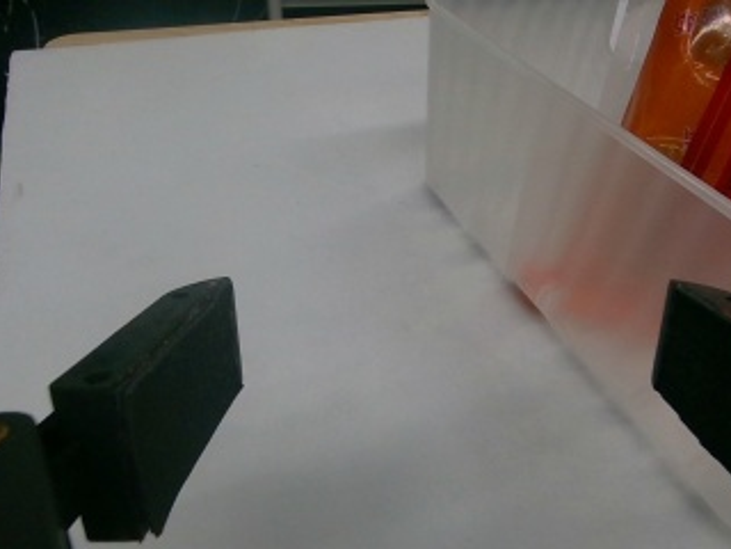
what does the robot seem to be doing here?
its open gripper is hovering over a white surface, maybe about to pick something up or having just put something down, but it's not clear which.
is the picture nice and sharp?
not really, it's a bit soft and grainy with fairly dim lighting.
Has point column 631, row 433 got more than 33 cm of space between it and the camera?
Nope
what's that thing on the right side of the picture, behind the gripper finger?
it's a frosted, see-through plastic bin.
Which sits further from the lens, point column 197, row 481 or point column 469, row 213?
Point column 469, row 213
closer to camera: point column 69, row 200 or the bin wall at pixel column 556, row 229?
The bin wall at pixel column 556, row 229
